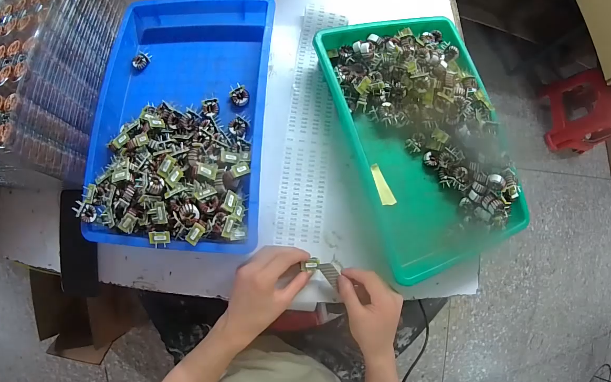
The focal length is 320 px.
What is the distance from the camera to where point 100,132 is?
380 millimetres

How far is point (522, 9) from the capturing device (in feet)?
3.595

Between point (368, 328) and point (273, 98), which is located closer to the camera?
point (368, 328)

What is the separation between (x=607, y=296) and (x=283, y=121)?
2.200 meters

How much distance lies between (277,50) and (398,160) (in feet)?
0.846

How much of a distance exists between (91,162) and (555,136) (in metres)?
1.934

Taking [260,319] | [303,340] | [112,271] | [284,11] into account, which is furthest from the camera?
[303,340]

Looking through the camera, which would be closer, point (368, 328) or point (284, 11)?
point (368, 328)

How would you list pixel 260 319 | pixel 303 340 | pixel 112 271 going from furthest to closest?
pixel 303 340 → pixel 112 271 → pixel 260 319

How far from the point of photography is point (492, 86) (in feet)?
4.719

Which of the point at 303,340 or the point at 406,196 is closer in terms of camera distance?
the point at 406,196

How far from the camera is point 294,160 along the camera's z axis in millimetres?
456

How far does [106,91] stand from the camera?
0.382m

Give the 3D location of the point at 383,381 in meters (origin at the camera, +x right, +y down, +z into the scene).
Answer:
(0.101, 0.258, 0.373)

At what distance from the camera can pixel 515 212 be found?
422 mm

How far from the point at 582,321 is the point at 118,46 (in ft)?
7.396

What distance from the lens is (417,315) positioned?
596mm

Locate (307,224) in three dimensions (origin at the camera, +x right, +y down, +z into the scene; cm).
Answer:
(0.2, 4.7, 44.6)

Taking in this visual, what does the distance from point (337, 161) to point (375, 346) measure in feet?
0.854

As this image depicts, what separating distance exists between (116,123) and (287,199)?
28.6 centimetres

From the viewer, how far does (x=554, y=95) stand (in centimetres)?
140.4

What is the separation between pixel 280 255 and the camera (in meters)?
0.387

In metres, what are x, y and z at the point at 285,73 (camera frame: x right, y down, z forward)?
(-0.032, -0.179, 0.472)
